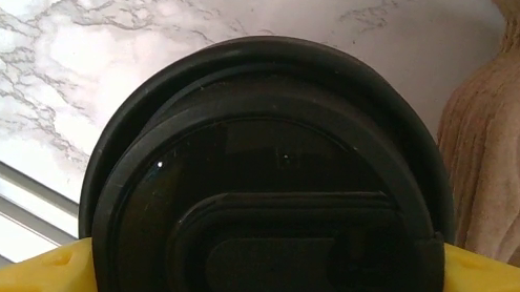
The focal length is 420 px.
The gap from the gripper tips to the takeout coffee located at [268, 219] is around 1.9 cm.
